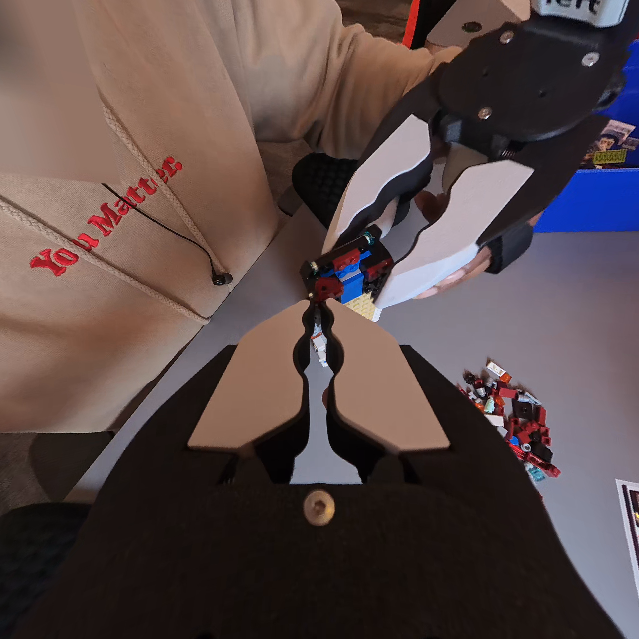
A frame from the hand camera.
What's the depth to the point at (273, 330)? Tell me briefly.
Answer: From the viewpoint of this photo, the point at (273, 330) is 10.3 cm away.
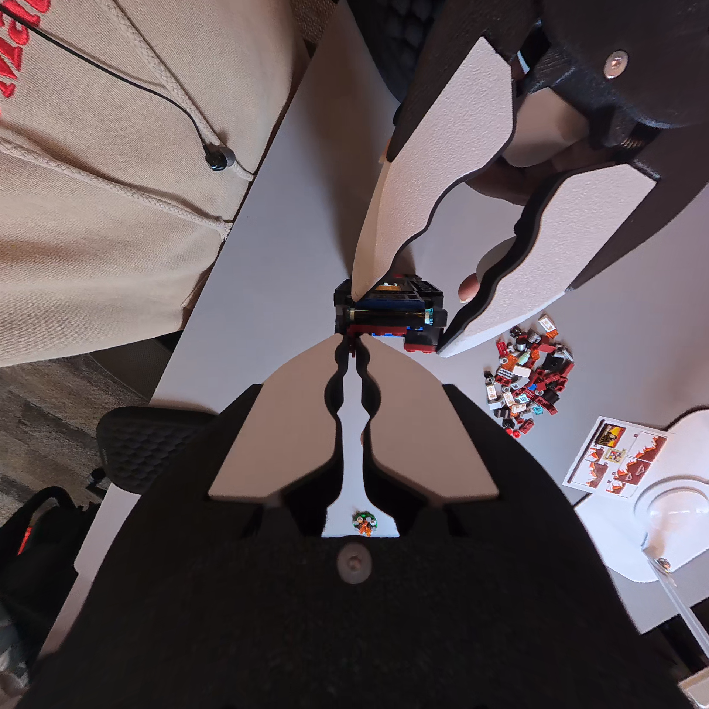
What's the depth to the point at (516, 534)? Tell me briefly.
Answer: From the viewpoint of this photo, the point at (516, 534) is 5.7 cm away.
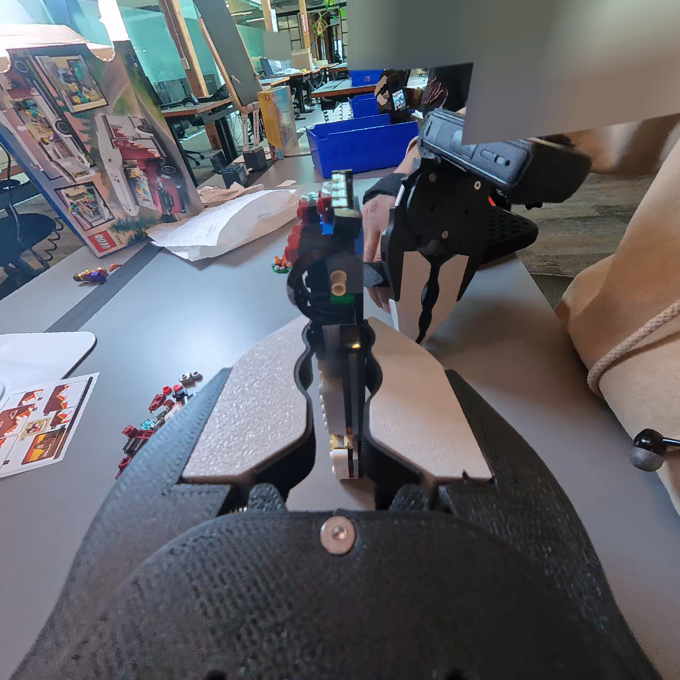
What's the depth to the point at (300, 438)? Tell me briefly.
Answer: From the viewpoint of this photo, the point at (300, 438) is 7.1 cm away.
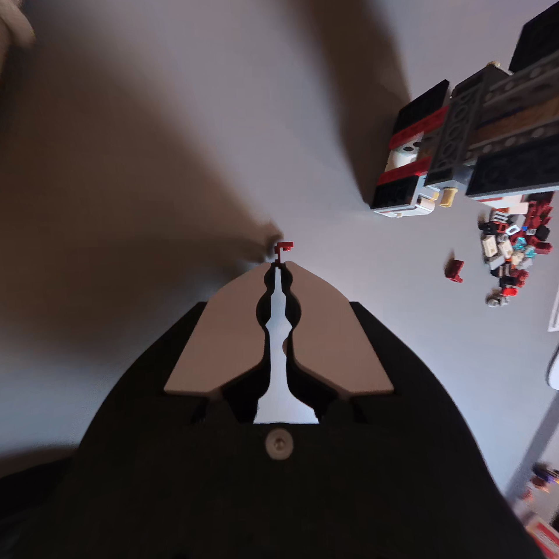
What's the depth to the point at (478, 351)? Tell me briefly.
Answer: From the viewpoint of this photo, the point at (478, 351) is 23.2 cm away.
